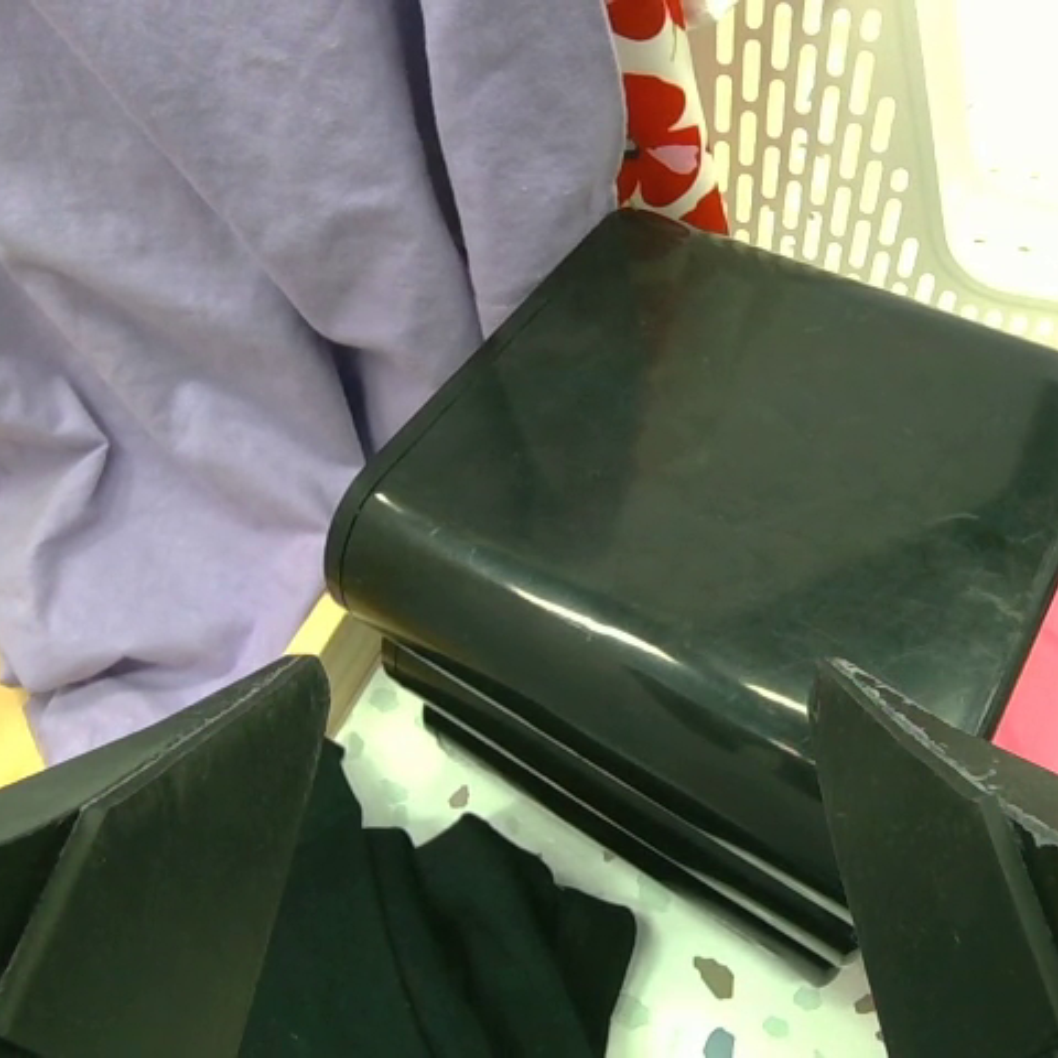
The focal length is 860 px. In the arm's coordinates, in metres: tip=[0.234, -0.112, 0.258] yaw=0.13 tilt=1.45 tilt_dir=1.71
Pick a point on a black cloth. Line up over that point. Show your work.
Black cloth: at (444, 951)
Spot straight below the gripper: (651, 939)
Error right in the image: about -0.068 m
Error up in the image: about -0.013 m
Image right, in the arm's axes = (cos(yaw), sin(yaw)) = (cos(0.13), sin(0.13)) = (0.992, 0.130)
Image up, in the arm's axes = (-sin(yaw), cos(yaw)) = (-0.130, 0.992)
Move = error right * image right + error up * image up = -0.068 * (0.992, 0.130) + (-0.013) * (-0.130, 0.992) = (-0.066, -0.022) m
Target = tip + move = (0.234, -0.112) + (-0.066, -0.022) = (0.168, -0.134) m
Length of the move = sqrt((-0.066)^2 + (-0.022)^2) = 0.070 m
Already lined up (within 0.02 m)? 0.070 >= 0.02, so no
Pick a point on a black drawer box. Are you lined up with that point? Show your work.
Black drawer box: at (776, 508)
Spot straight below the gripper: (651, 939)
Error right in the image: about 0.049 m
Error up in the image: about 0.080 m
Image right, in the arm's axes = (cos(yaw), sin(yaw)) = (cos(0.13), sin(0.13)) = (0.992, 0.130)
Image up, in the arm's axes = (-sin(yaw), cos(yaw)) = (-0.130, 0.992)
Move = error right * image right + error up * image up = 0.049 * (0.992, 0.130) + 0.080 * (-0.130, 0.992) = (0.038, 0.086) m
Target = tip + move = (0.234, -0.112) + (0.038, 0.086) = (0.272, -0.026) m
Length of the move = sqrt(0.038^2 + 0.086^2) = 0.094 m
Lined up (within 0.02 m)? 0.094 >= 0.02, so no
